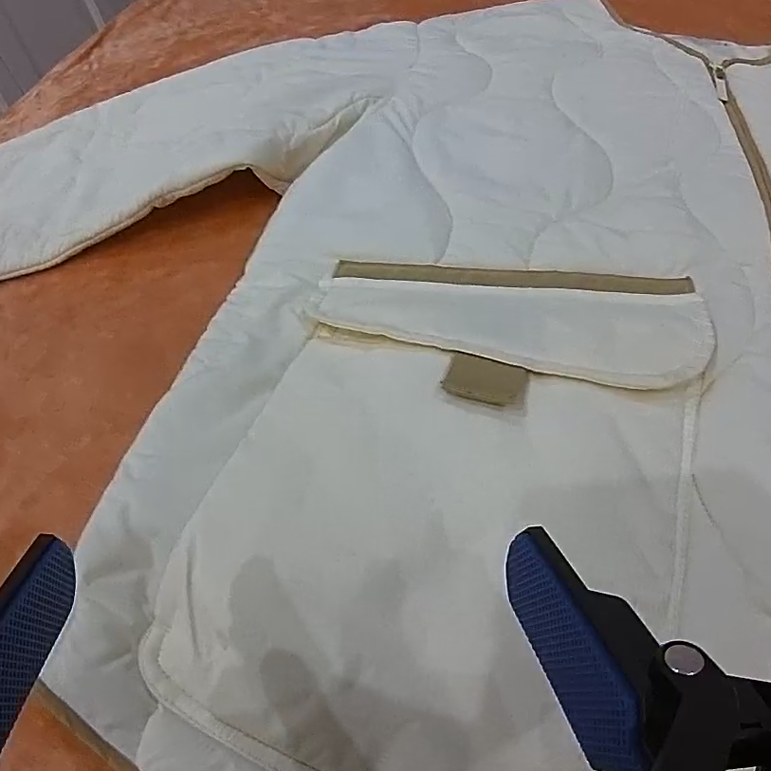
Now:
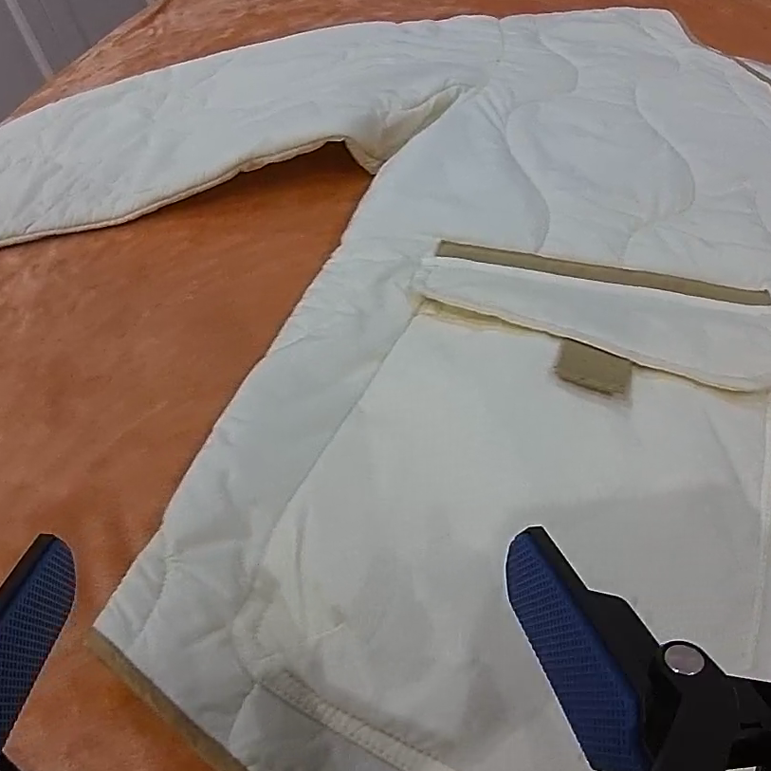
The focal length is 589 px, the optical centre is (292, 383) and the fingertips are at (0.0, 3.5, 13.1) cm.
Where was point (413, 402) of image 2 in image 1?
[300, 428]
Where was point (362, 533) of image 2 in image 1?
[250, 559]
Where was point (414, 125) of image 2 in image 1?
[320, 143]
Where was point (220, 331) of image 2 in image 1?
[136, 366]
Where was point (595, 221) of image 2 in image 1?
[500, 223]
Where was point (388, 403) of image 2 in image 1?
[276, 430]
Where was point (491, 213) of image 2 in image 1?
[391, 227]
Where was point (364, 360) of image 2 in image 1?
[257, 389]
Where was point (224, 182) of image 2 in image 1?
[140, 219]
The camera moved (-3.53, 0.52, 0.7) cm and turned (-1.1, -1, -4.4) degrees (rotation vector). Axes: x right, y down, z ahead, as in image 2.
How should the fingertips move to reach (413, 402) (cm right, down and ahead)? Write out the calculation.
Match in image 1: (300, 428)
Lens distortion: small
Without the rotation = (300, 428) rotated by (1.1, 1, 4.4) degrees = (307, 418)
Disparity in x = 307 − 413 = -106 px
Pixels from centre = 307 − 292 = 15 px
Depth = (focal length × move right − pixels from centre × move ahead) ÷ disparity = (589 × (-3.53) − 15 × 0.7) ÷ (-106) = (-2079.17 − 10.5) ÷ (-106) = -2089.67 ÷ (-106) = 19.7 cm
Right of the camera = (x − centre x) × depth ÷ focal length = (413 − 292) × 19.7 ÷ 589 = 4.0 cm
Down from the camera = (y − centre y) × depth ÷ focal length = (402 − 383) × 19.7 ÷ 589 = 0.6 cm
From the fingertips = (right, down, depth) − fingertips = (4.0, 0.6, 19.7) − (0.0, 3.5, 13.1) = (4.0, -2.9, 6.6) cm
Would the fingertips close on that exact spot? no
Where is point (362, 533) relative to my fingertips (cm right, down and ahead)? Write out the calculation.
Match in image 1: (250, 559)
Lens distortion: small
Without the rotation = (250, 559) rotated by (1.1, 1, 4.4) degrees = (248, 543)
Disparity in x = 248 − 362 = -114 px
Pixels from centre = 248 − 292 = -44 px
Depth = (focal length × move right − pixels from centre × move ahead) ÷ disparity = (589 × (-3.53) − (-44) × 0.7) ÷ (-114) = (-2079.17 − (-30.8)) ÷ (-114) = -2048.37 ÷ (-114) = 18.0 cm
Right of the camera = (x − centre x) × depth ÷ focal length = (362 − 292) × 18.0 ÷ 589 = 2.1 cm
Down from the camera = (y − centre y) × depth ÷ focal length = (533 − 383) × 18.0 ÷ 589 = 4.6 cm
From the fingertips = (right, down, depth) − fingertips = (2.1, 4.6, 18.0) − (0.0, 3.5, 13.1) = (2.1, 1.1, 4.9) cm
Would the fingertips close on that exact spot? no
